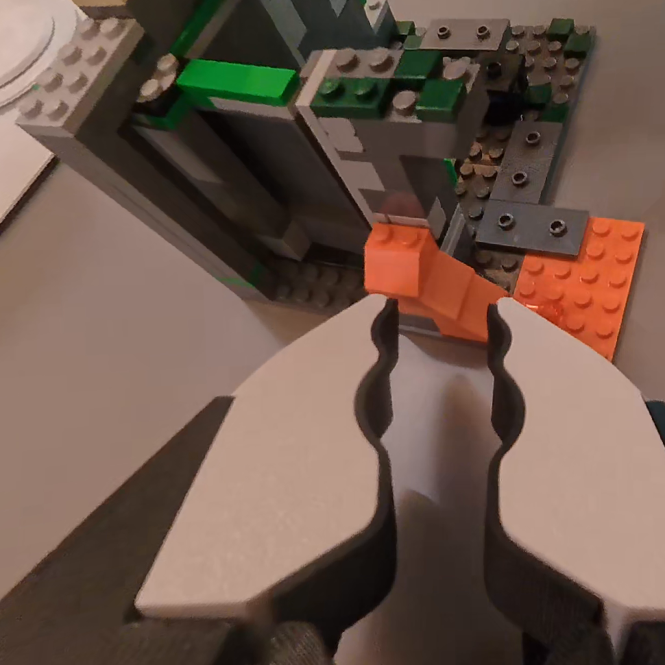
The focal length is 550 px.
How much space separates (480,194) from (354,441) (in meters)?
0.12

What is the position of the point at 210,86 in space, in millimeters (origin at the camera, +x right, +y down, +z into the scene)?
(-25, -55, 134)

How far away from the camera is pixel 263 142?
0.14 meters

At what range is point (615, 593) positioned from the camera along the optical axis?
0.189 ft

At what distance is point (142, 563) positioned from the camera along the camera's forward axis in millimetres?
72

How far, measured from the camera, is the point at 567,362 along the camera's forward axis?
9.6cm

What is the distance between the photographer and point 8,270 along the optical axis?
271mm

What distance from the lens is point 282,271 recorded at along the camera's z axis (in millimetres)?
197

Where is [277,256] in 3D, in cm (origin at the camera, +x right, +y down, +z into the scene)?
(-1.5, -2.5, 19.5)

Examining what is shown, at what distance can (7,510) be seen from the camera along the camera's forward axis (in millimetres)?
211

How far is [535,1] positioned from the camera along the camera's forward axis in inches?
8.19

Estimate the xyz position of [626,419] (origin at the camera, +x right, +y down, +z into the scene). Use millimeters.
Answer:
(48, 14, 81)

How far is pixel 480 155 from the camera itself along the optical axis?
18.4 centimetres

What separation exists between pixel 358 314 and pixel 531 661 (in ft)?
0.29
